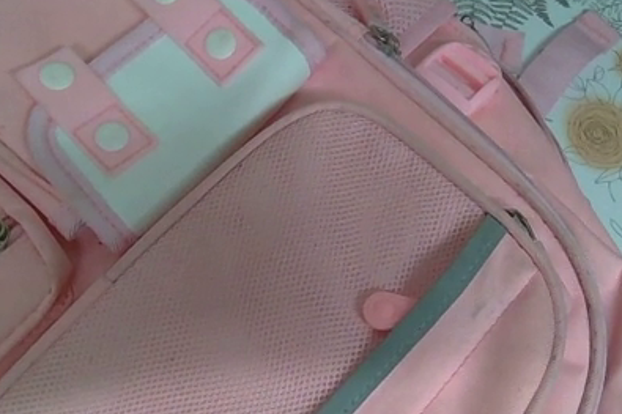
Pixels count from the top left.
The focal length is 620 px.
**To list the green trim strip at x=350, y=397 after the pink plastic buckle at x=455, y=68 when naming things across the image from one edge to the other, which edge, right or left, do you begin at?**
right

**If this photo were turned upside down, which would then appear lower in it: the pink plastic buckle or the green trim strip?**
the pink plastic buckle

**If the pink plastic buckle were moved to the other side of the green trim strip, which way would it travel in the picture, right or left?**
left

